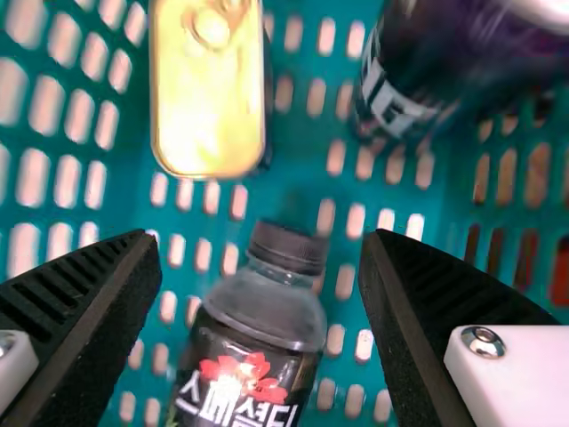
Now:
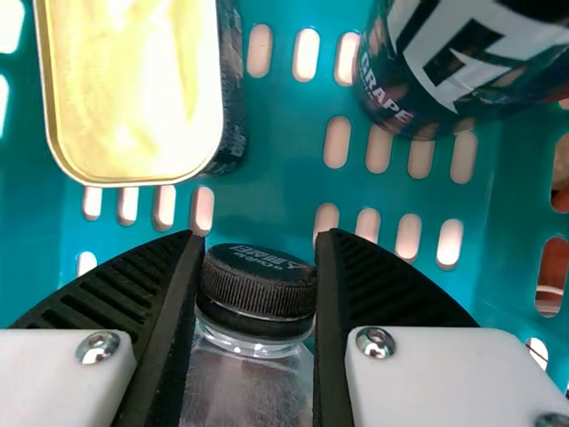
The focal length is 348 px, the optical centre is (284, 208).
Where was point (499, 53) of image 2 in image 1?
[408, 113]
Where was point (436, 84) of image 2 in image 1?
[388, 124]
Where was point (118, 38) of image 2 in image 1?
[201, 87]
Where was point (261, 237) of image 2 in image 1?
[279, 223]
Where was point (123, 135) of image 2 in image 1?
[200, 146]
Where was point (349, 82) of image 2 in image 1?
[345, 117]
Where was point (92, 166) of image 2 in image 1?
[179, 163]
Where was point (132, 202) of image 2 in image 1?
[187, 194]
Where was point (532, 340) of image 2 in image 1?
hidden
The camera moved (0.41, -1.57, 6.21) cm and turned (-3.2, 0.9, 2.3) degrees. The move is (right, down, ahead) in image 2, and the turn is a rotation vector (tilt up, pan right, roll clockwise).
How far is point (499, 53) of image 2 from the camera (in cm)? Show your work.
Match in image 1: (408, 113)
Lens distortion: small
Corrected for the turn = (408, 113) rotated by (3.2, -0.9, -2.3) degrees = (400, 87)
Disparity in x = 400 - 499 = -99 px
Pixels from centre = 400 - 284 = 116 px
Depth = (focal length * move right - pixels from centre * move ahead) / disparity = (348 * 0.41 - 116 * 6.21) / (-99) = (142.68 - 720.36) / (-99) = -577.68 / (-99) = 5.8 cm
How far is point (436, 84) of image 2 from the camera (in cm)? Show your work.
Match in image 1: (388, 124)
Lens distortion: small
Corrected for the turn = (388, 124) rotated by (3.2, -0.9, -2.3) degrees = (380, 99)
Disparity in x = 380 - 436 = -56 px
Pixels from centre = 380 - 284 = 96 px
Depth = (focal length * move right - pixels from centre * move ahead) / disparity = (348 * 0.41 - 96 * 6.21) / (-56) = (142.68 - 596.16) / (-56) = -453.48 / (-56) = 8.1 cm
